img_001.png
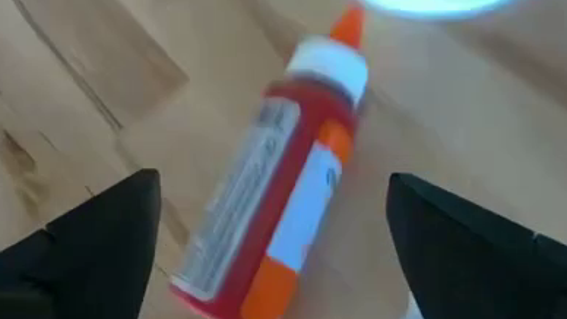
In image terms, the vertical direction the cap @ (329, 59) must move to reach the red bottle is down.
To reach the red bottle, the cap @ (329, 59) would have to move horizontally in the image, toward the left.
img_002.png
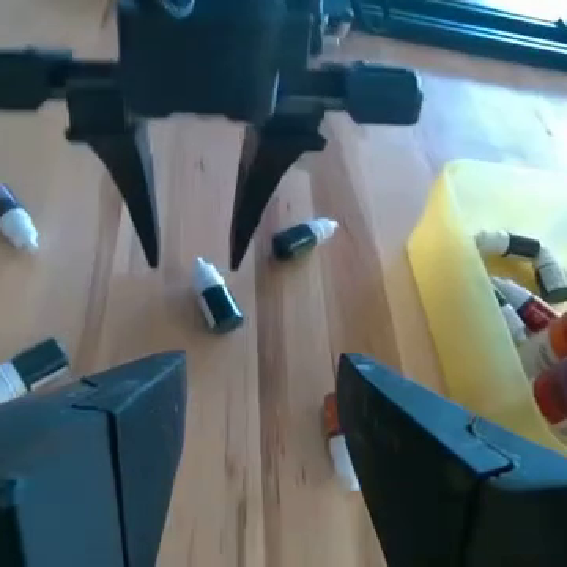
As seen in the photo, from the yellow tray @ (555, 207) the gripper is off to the left.
